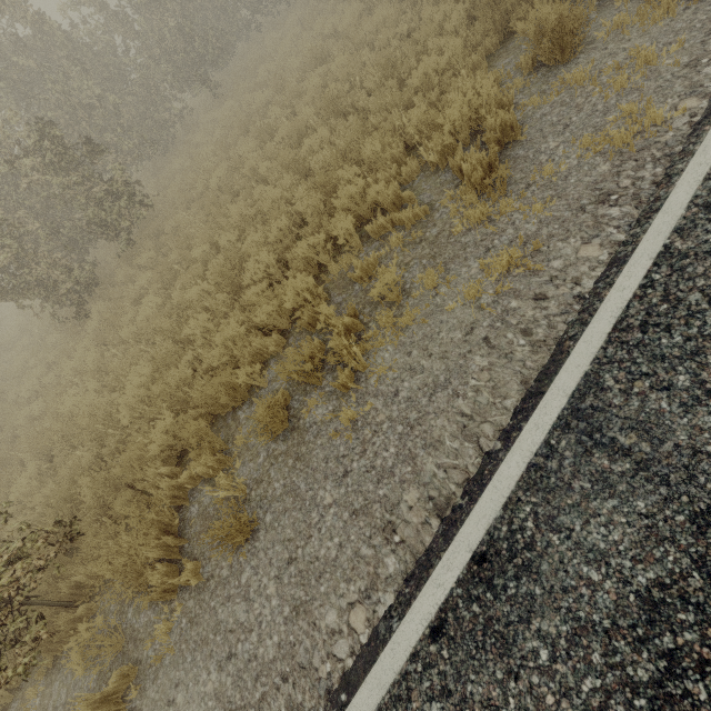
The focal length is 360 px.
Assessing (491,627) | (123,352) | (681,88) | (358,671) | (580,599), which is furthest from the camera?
(123,352)

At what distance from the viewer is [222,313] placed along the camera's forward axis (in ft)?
21.7

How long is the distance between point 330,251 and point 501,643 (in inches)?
202

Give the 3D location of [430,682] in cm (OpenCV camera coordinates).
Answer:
(51, 221, 240)

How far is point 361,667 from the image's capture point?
8.89ft

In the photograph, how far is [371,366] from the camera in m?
4.23

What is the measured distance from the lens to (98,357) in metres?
8.52

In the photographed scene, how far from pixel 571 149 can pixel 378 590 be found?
5191 mm

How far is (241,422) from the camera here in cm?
497

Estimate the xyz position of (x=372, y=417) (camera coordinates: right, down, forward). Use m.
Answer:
(0.19, 0.67, 3.87)

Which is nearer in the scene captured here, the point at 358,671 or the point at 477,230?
the point at 358,671

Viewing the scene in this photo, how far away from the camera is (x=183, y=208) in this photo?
11.1 metres

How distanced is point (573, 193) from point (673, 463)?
3.00m

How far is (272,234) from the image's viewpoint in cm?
644

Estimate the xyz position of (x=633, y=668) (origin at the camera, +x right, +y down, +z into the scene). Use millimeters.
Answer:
(1523, 1711, 1945)

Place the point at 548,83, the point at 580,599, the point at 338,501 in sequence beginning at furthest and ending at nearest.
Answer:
the point at 548,83, the point at 338,501, the point at 580,599

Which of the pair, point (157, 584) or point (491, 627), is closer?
point (491, 627)

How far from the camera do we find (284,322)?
217 inches

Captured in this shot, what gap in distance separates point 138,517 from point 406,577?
10.9ft

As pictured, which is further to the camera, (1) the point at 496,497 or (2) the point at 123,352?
(2) the point at 123,352

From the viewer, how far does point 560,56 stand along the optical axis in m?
5.02

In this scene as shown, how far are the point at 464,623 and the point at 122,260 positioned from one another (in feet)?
40.0

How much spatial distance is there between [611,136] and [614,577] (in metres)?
4.47
